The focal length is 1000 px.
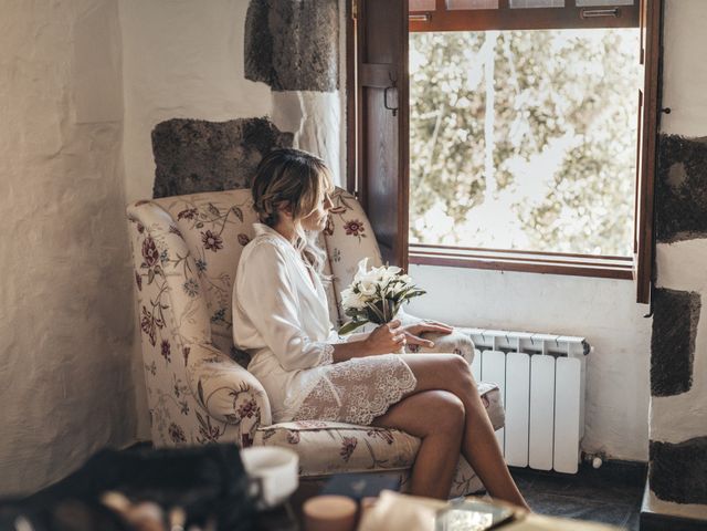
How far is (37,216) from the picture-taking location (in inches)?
120

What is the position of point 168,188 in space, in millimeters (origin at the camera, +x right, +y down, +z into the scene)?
(-634, -263, 3414)

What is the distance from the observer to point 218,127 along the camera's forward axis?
11.1 ft

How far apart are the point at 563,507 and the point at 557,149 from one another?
1336 mm

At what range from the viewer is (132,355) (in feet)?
11.7

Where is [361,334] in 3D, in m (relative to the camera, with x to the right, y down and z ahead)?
(0.03, 0.21, 3.10)

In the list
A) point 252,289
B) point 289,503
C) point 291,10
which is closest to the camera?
point 289,503

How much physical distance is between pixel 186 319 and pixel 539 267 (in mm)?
1452

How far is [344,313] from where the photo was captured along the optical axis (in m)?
3.29

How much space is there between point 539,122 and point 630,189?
1.40 feet

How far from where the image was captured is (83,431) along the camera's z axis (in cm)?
332

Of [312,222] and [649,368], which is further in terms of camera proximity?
[649,368]

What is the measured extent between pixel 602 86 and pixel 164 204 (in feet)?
5.63

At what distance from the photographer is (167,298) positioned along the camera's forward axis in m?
2.83

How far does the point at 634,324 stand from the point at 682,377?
52 cm

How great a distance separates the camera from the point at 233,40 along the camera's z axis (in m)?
3.35

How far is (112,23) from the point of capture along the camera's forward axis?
335cm

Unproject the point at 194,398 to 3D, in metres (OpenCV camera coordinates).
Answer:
(-0.44, 0.37, 2.75)

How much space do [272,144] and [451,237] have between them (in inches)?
37.4

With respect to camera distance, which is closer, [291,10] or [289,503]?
[289,503]

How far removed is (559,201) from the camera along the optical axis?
386 centimetres

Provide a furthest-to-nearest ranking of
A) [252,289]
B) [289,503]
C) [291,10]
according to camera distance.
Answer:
1. [291,10]
2. [252,289]
3. [289,503]
